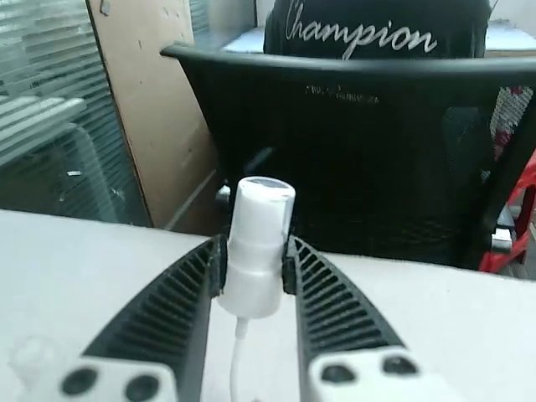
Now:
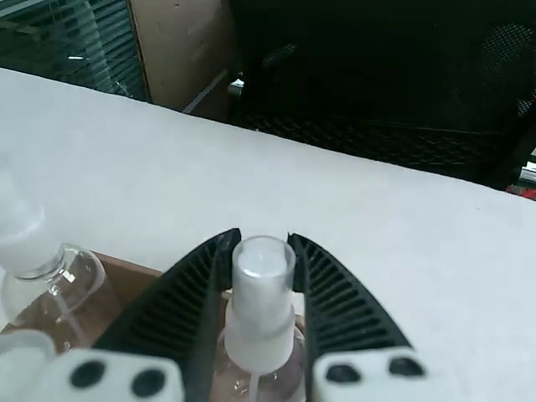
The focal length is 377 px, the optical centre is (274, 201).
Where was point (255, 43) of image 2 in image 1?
[233, 163]
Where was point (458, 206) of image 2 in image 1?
[431, 292]
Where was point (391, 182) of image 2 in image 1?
[368, 277]
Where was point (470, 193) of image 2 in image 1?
[440, 277]
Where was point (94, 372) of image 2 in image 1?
on the gripper
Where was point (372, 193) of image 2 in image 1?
hidden
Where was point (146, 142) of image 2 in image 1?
[144, 270]
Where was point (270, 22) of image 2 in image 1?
[243, 145]
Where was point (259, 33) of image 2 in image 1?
[235, 155]
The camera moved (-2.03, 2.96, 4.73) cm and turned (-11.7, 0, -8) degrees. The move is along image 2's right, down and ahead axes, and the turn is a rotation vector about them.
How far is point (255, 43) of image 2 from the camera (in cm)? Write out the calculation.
Same point in image 1: (233, 163)
Lens distortion: small
Without the rotation = (233, 163) rotated by (11.7, 0, 8) degrees = (243, 77)
Shift in y = 77 − 43 = 34 px
Pixels from centre = 77 − 201 = -124 px
Depth = (focal length × move down − pixels from centre × move ahead) / shift = (377 × 2.96 − (-124) × 4.73) / 34 = (1115.92 − (-586.52)) / 34 = 1702.44 / 34 = 50.1 cm
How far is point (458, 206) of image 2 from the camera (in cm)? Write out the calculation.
Same point in image 1: (431, 292)
Lens distortion: small
Without the rotation = (431, 292) rotated by (11.7, 0, 8) degrees = (417, 234)
Shift in x = 417 − 458 = -41 px
Pixels from centre = 417 − 274 = 143 px
Depth = (focal length × move right − pixels from centre × move ahead) / shift = (377 × (-2.03) − 143 × 4.73) / (-41) = (-765.31 − 676.39) / (-41) = -1441.7 / (-41) = 35.2 cm
